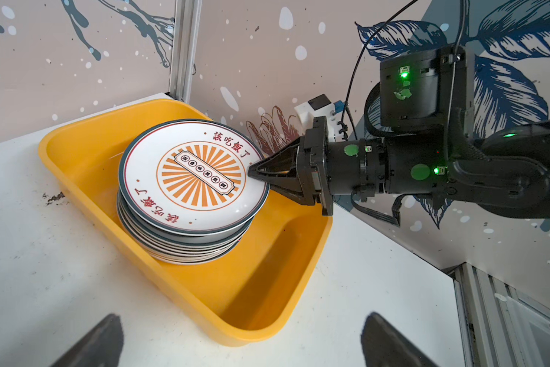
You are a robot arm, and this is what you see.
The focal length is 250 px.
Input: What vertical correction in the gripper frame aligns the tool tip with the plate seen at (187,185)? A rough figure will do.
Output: The gripper should go 5 cm down.
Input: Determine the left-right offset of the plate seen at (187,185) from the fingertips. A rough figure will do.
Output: Something like 6 cm left.
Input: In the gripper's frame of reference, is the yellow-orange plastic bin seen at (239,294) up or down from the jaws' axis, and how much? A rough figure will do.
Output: The gripper should go 17 cm down.
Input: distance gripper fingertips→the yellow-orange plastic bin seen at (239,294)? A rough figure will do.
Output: roughly 24 cm
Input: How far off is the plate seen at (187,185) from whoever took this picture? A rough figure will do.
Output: Close to 31 cm.
